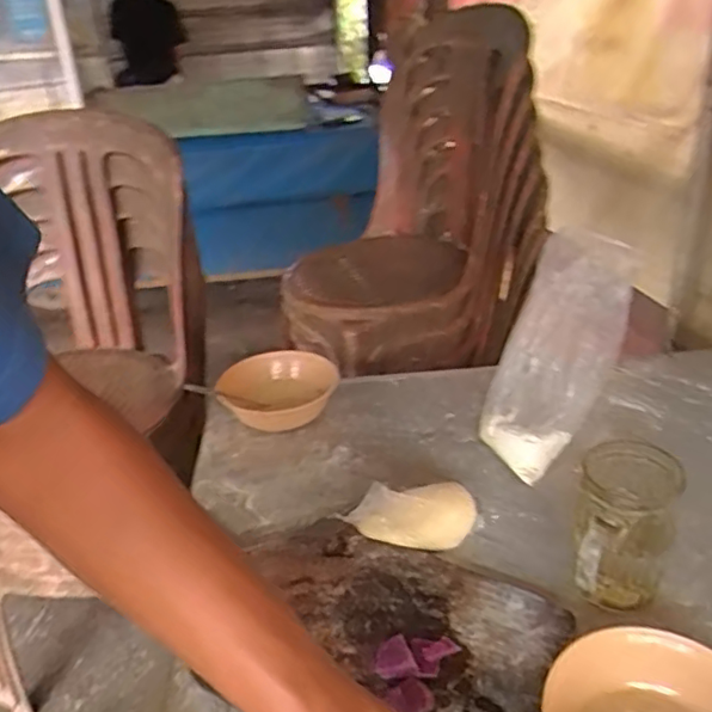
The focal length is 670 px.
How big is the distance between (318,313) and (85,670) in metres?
0.903

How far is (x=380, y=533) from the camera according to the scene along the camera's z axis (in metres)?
0.617

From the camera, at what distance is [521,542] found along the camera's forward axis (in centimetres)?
62.4

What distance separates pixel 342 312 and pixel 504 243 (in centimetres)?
34.0

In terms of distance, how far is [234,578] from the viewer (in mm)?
327

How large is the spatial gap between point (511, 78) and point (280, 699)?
3.205 feet

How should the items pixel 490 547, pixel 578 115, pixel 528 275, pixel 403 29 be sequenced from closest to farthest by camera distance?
pixel 490 547, pixel 528 275, pixel 578 115, pixel 403 29

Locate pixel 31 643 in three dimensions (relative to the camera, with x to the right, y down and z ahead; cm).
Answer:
(-70.9, 62.8, 146.9)

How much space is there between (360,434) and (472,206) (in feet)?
2.103

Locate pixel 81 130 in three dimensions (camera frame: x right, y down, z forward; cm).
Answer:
(-46.7, -38.4, 114.5)

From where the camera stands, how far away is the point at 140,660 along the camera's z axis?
1418mm

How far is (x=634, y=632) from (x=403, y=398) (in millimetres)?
423

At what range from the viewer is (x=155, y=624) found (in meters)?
0.324

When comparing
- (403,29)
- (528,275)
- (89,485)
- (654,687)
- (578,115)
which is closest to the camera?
(89,485)

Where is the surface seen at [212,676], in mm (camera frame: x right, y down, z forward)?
(-69, 153, 321)

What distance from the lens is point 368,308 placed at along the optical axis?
1.142 m

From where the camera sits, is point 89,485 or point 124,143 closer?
point 89,485

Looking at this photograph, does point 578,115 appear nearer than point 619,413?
No

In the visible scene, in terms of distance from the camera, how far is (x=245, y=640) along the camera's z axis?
0.320 m

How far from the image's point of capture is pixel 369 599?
56.6 cm

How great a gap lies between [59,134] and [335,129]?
165.4 cm

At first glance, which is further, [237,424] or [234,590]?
[237,424]

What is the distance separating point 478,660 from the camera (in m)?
0.511
